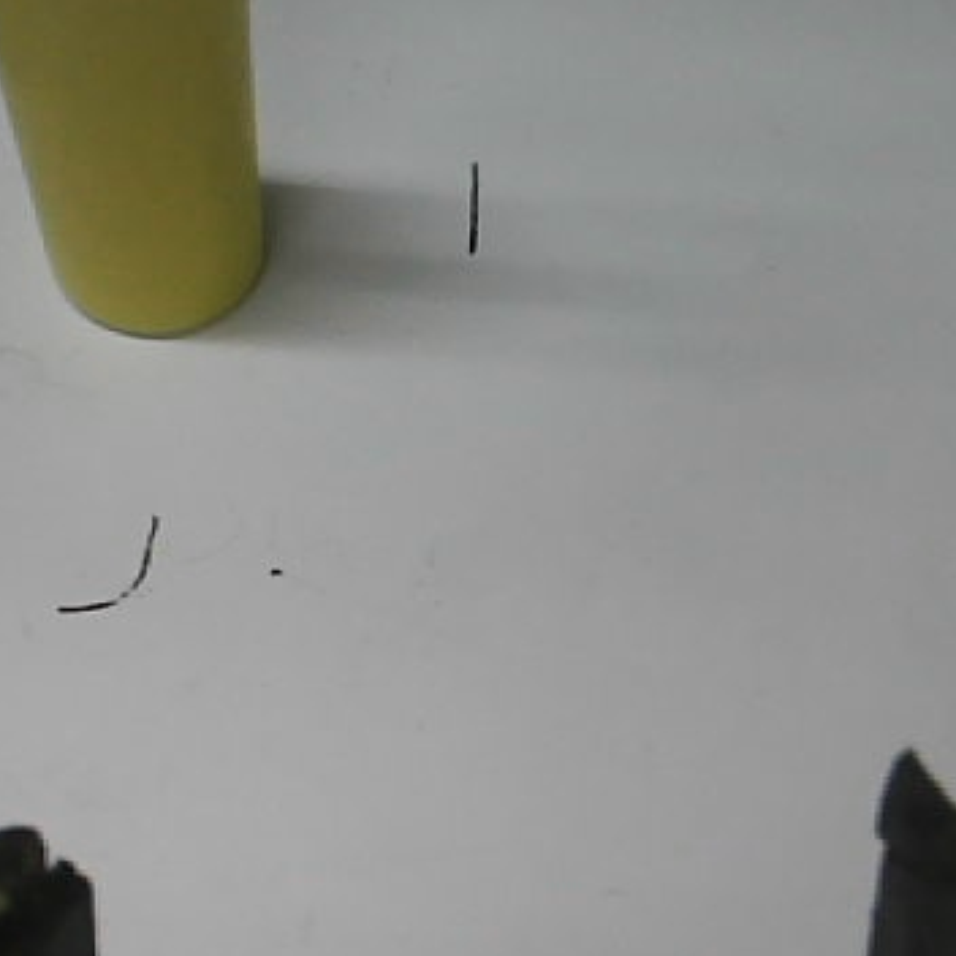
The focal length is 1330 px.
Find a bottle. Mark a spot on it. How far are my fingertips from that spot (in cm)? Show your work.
Where the fingertips would meet: at (482, 913), depth ≈ 11.7 cm
Bottle: at (120, 23), depth ≈ 29.5 cm
Ahead = object depth - fingertip depth = 29.5 - 11.7 = 17.8 cm
Right of the fingertips ≈ -7.5 cm
Down from the fingertips ≈ -14.7 cm
Straight-line distance = sqrt(ahead^2 + right^2 + down^2) = sqrt(17.8^2 + (-7.5)^2 + (-14.7)^2) = 24.3 cm
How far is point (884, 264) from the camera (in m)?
0.43
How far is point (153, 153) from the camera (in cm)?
33.0
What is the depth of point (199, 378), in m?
0.39
